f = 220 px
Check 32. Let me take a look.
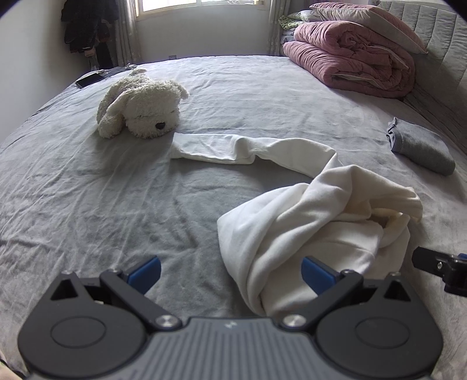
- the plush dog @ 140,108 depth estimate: 38.0 cm
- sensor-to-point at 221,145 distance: 38.4 cm
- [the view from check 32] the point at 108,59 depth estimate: 175.9 cm
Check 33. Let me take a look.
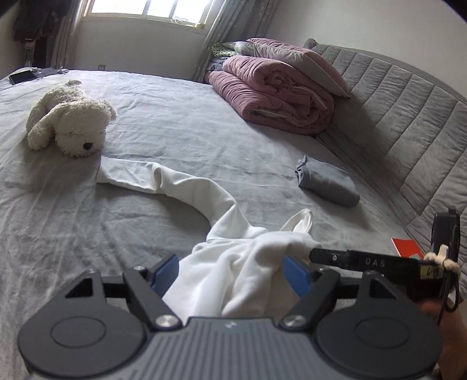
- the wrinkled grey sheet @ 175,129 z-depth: 60.1 cm
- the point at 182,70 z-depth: 202.2 cm
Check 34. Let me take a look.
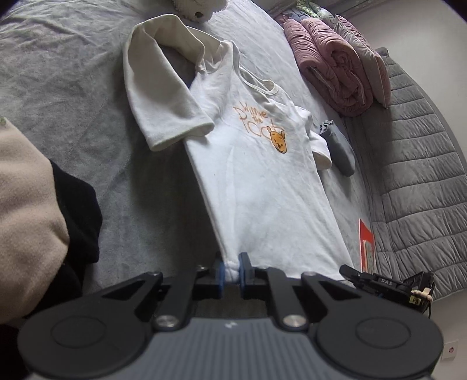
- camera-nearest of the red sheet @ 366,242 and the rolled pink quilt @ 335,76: the red sheet
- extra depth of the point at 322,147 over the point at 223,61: 20.0 cm
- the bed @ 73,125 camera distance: 16.2 cm
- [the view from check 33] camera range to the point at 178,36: 176.3 cm
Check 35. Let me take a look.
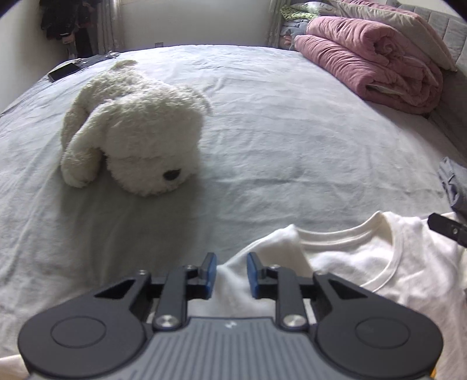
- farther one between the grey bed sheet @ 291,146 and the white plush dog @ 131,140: the grey bed sheet
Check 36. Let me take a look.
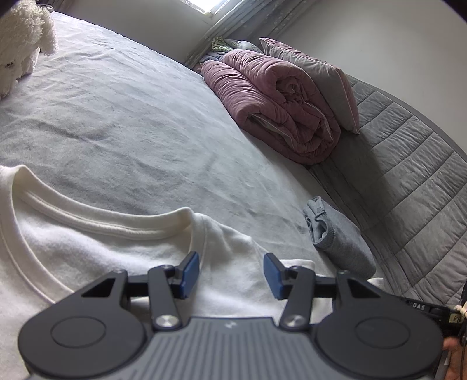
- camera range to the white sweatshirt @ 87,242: 11.2 cm
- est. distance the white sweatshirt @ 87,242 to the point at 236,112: 64.9 cm
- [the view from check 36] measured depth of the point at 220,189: 28.5 cm
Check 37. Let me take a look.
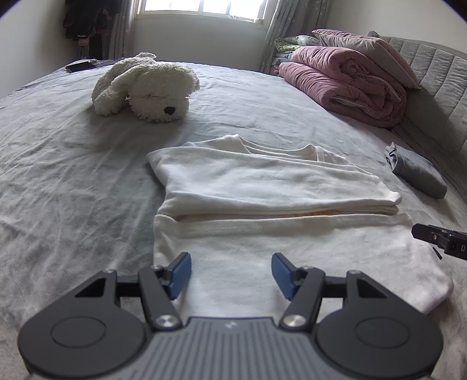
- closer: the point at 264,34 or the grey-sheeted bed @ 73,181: the grey-sheeted bed @ 73,181
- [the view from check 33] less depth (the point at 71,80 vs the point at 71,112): the point at 71,112
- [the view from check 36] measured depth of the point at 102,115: 21.8 cm
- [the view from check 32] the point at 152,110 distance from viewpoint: 39.0 cm
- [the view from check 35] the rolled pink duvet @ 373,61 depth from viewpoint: 50.3 cm
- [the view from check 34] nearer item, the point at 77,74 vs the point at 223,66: the point at 77,74
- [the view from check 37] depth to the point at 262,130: 41.7 cm
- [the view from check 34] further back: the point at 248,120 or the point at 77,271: the point at 248,120
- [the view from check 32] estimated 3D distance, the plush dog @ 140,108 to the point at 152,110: 2.6 cm
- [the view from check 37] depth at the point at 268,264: 17.9 cm
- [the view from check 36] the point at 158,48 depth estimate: 159.3 cm
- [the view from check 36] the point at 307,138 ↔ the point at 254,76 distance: 33.4 cm
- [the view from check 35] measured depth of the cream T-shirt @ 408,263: 18.6 cm
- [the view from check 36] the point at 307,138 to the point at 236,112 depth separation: 17.0 cm
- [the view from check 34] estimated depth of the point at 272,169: 33.3 cm
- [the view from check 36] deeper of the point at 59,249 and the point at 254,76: the point at 254,76
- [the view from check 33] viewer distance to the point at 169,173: 36.6 cm
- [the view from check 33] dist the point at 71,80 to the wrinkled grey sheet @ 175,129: 35.7 cm
